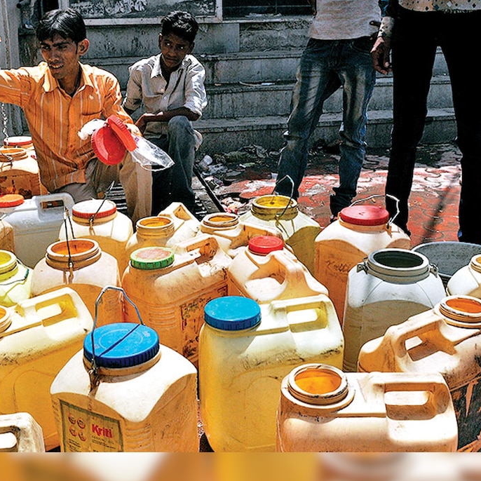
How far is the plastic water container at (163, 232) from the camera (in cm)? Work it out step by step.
Opposite edges: (126, 253), (199, 220)
Real size ≈ 34.5 cm
Size in pixels = √((199 − 126)² + (253 − 220)²) = 80 px
Focal length ≈ 600 px
Distance from the camera = focal length × real size / size in pixels = 600 × 34.5 / 80 = 258.8 cm
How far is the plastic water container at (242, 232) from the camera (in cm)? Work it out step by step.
Opposite edges: (213, 213), (280, 237)
Real size ≈ 30.8 cm
Size in pixels = √((280 − 213)² + (237 − 213)²) = 71 px
Distance from the camera = focal length × real size / size in pixels = 600 × 30.8 / 71 = 260.3 cm
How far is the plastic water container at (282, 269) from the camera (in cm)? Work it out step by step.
Opposite edges: (227, 288), (326, 288)
Real size ≈ 36.0 cm
Size in pixels = 326 − 227 = 99 px
Distance from the camera = focal length × real size / size in pixels = 600 × 36.0 / 99 = 218.2 cm
